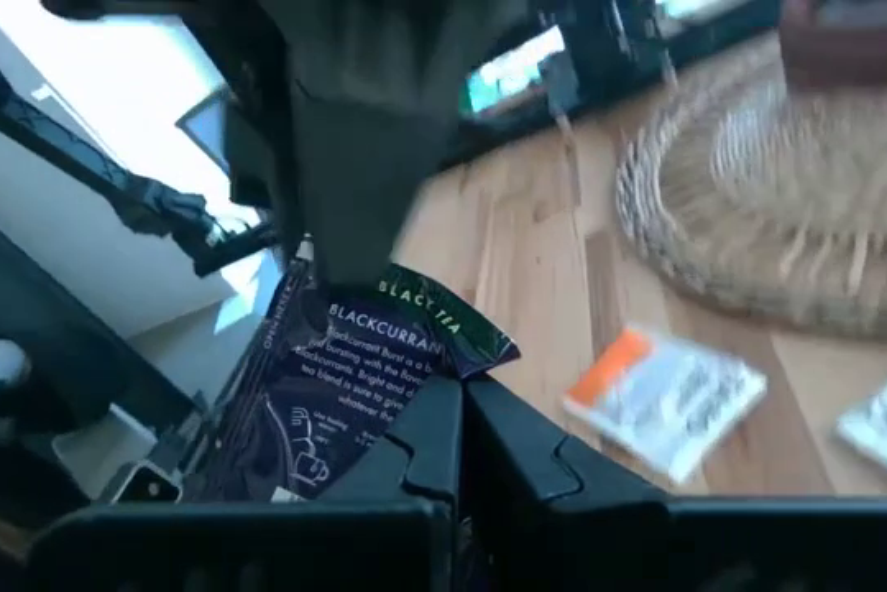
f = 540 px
A list of the two items meant to run from right to left was accidentally written left to right. Which item heads that mistaken list, the white tea sachet at (666, 392) or the dark sachet at (349, 346)?
The dark sachet.
Suppose two copies of the white tea sachet at (666, 392) slid sideways at the same speed in opposite directions. Which way, left or right, is the one that exits the photo last going?
Left.
Sorting items by how far they are from the camera, farthest first, does the dark sachet at (349, 346) come after the white tea sachet at (666, 392)?
Yes.
Moving straight from the camera at a steady speed, which of the white tea sachet at (666, 392) or the dark sachet at (349, 346) would be reached later?
The white tea sachet.
